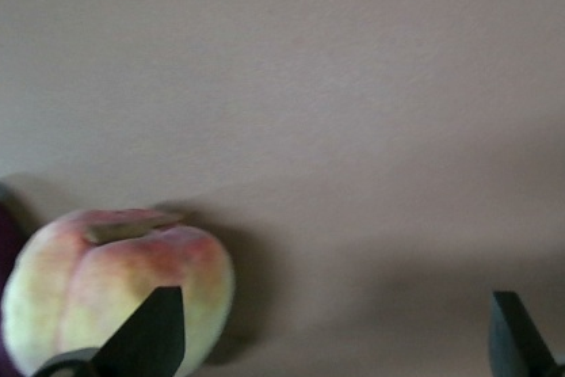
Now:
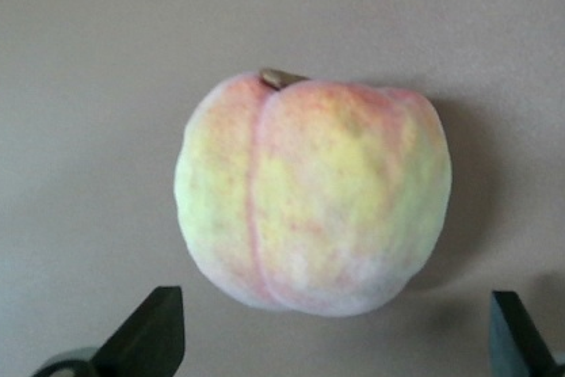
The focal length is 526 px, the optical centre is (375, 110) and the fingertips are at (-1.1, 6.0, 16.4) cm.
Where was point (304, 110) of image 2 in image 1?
[108, 275]
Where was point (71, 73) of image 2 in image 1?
out of view
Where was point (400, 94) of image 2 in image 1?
[192, 250]
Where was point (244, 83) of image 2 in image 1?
[70, 236]
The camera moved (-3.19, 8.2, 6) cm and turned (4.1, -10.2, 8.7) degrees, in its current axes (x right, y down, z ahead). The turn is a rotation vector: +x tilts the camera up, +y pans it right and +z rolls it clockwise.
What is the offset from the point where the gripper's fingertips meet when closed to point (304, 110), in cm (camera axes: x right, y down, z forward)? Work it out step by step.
In image 1: (108, 275)
Lens distortion: small
Without the rotation = (108, 275) rotated by (-4.1, 10.2, -8.7) degrees = (240, 335)
Shift in y = 335 - 110 = 225 px
Pixels from centre = 335 - 110 = 225 px
Depth = (focal length * move down - pixels from centre * move ahead) / shift = (526 * 8.2 - 225 * 6) / 225 = (4313.2 - 1350) / 225 = 2963.2 / 225 = 13.2 cm
Right of the camera = (x - centre x) * depth / focal length = (304 - 375) * 13.2 / 526 = -1.8 cm
Down from the camera = (y - centre y) * depth / focal length = (110 - 110) * 13.2 / 526 = 0.0 cm
Offset = (right, down, depth) - fingertips = (-1.8, 0.0, 13.2) - (-1.1, 6.0, 16.4) = (-0.7, -6.0, -3.2) cm
Is that point where the fingertips would close? no
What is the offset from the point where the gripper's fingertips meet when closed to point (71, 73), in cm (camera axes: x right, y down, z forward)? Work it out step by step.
In image 1: out of view, so can't triangulate
Depth ~ 25.5 cm
Right of the camera ~ -14.9 cm
Down from the camera ~ -1.8 cm
Offset = (right, down, depth) - fingertips = (-14.9, -1.8, 25.5) - (-1.1, 6.0, 16.4) = (-13.8, -7.8, 9.1) cm
Is that point where the fingertips would close? no
